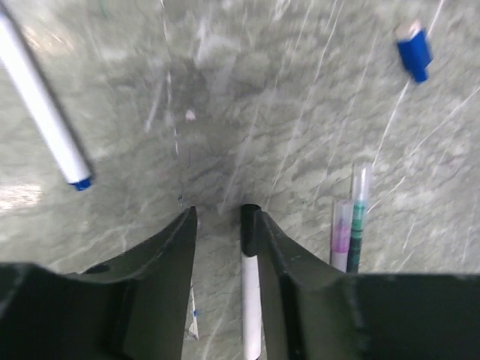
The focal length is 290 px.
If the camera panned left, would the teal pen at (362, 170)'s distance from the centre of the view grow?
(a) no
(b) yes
b
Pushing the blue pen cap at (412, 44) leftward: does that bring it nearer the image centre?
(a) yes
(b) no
a
